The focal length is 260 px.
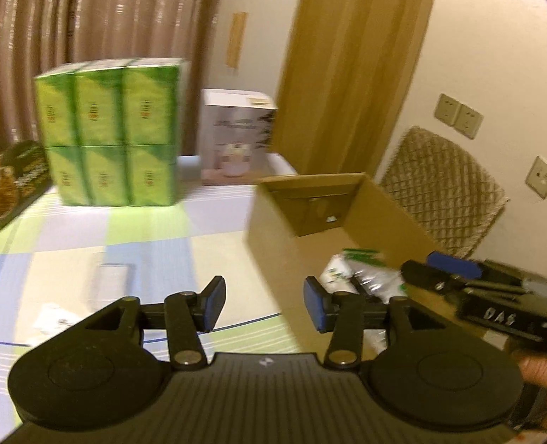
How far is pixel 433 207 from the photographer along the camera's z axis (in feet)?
2.323

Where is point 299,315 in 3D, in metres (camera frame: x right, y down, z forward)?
(0.031, 0.111, 0.298)

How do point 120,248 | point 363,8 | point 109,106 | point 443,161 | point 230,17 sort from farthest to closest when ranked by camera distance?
point 230,17, point 443,161, point 363,8, point 120,248, point 109,106

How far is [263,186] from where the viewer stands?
13.79 inches

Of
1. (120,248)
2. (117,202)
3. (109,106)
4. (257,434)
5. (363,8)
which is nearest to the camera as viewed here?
(257,434)

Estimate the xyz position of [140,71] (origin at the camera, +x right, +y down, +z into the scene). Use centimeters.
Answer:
(-18.8, -21.5, 29.5)

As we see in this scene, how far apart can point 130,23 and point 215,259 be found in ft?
4.094

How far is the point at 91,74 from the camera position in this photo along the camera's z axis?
269mm

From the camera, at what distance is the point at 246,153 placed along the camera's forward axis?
0.520 meters

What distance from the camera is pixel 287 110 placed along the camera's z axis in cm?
65.3

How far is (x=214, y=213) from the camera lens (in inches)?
19.11

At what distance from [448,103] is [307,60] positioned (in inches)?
18.98

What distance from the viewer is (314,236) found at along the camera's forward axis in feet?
1.615

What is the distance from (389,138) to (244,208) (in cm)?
68.7

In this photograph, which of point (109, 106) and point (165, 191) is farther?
point (165, 191)

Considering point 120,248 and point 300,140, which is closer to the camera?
point 120,248

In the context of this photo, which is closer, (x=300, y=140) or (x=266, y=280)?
(x=266, y=280)

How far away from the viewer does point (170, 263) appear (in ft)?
1.230

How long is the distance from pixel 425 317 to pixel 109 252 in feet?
1.377

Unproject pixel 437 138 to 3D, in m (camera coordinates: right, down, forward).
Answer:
(0.515, -0.257, 0.678)

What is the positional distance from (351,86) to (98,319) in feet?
2.623

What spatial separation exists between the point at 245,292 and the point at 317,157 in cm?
56.7

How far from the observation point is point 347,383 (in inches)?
1.97
